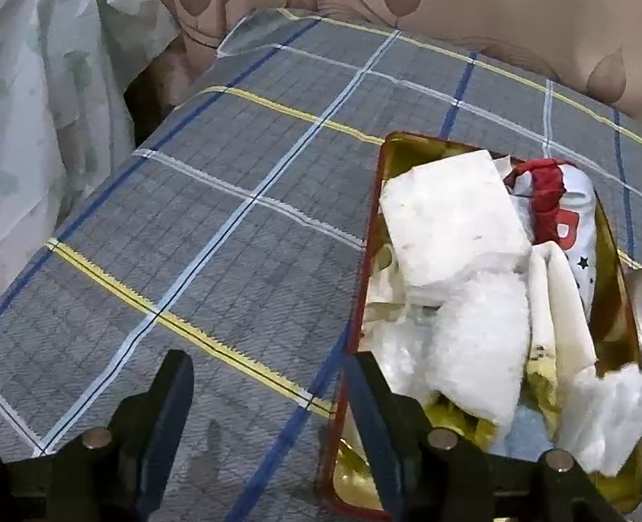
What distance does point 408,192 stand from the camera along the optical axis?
8.47 inches

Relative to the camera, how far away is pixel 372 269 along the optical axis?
0.752 ft

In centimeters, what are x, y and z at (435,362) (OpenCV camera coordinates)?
(4.5, 3.9, 14.9)

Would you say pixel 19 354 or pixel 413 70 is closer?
pixel 19 354

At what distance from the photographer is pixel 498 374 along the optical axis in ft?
0.479

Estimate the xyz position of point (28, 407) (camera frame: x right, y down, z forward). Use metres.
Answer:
(-0.167, 0.089, 0.182)

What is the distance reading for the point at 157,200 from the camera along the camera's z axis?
28.0 centimetres

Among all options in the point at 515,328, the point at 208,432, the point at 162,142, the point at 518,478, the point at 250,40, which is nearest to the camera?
the point at 518,478

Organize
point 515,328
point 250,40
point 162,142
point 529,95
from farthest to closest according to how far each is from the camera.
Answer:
point 250,40, point 529,95, point 162,142, point 515,328

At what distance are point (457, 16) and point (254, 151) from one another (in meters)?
0.339

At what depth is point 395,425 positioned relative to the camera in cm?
8.7

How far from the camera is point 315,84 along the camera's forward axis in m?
0.381

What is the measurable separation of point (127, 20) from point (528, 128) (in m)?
0.677

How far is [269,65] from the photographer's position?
398 mm

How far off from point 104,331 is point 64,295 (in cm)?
4.3

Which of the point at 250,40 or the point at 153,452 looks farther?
the point at 250,40

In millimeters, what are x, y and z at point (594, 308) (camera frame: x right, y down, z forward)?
(194, 34, 239)

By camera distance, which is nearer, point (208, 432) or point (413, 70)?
point (208, 432)

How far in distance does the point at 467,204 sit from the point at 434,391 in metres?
0.102

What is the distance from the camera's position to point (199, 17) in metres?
0.466

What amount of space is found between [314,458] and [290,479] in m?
0.016

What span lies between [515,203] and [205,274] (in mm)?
193

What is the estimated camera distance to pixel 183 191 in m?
0.287
